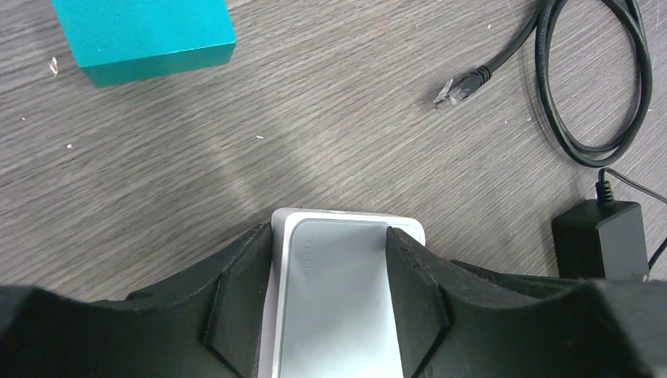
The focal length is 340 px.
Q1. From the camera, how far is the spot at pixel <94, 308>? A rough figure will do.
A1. Somewhere near 4 cm.

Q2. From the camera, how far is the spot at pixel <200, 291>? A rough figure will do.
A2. Somewhere near 7 cm.

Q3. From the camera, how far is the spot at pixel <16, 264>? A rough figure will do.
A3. Somewhere near 12 cm.

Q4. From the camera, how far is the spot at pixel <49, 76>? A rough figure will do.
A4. Somewhere near 12 cm.

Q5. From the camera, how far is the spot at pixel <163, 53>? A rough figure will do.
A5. Somewhere near 11 cm.

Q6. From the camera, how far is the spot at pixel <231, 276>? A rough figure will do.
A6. Somewhere near 9 cm.

